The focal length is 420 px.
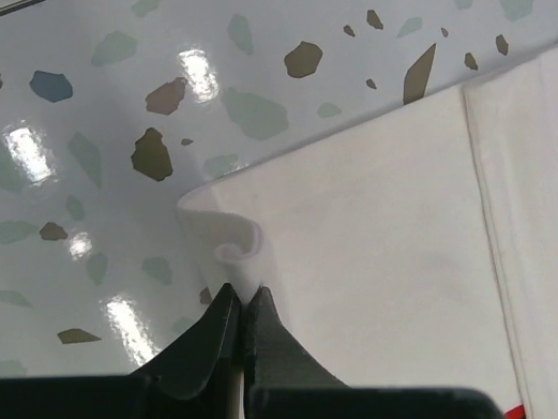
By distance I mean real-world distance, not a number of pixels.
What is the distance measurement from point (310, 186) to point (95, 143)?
0.100 m

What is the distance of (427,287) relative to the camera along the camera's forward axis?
0.786 ft

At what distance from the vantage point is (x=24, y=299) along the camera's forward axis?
0.181 meters

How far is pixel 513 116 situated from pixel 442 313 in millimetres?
118

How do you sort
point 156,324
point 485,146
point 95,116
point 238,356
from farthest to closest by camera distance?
point 485,146, point 156,324, point 95,116, point 238,356

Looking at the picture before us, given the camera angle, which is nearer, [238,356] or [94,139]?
[238,356]

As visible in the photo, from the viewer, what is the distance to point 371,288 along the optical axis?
0.229m

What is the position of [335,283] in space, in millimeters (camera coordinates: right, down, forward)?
(30, 40, 223)

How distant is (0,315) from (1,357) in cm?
2.1

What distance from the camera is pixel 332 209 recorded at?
21.4cm

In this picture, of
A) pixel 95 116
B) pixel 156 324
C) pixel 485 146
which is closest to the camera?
pixel 95 116

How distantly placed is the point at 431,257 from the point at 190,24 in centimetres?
17.3

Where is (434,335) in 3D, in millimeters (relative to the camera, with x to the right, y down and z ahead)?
(93, 76, 248)

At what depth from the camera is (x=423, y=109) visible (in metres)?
0.217

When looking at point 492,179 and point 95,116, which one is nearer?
point 95,116

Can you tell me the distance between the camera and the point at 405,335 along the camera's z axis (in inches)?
9.54

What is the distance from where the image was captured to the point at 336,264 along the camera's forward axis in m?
0.221

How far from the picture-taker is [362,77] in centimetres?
20.5

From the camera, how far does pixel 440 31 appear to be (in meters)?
0.211

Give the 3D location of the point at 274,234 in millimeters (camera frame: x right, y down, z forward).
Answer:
(-2, 12, 208)

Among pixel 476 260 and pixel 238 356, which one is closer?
pixel 238 356

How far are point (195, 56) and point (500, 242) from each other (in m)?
0.199

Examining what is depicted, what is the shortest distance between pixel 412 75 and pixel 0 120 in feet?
0.615
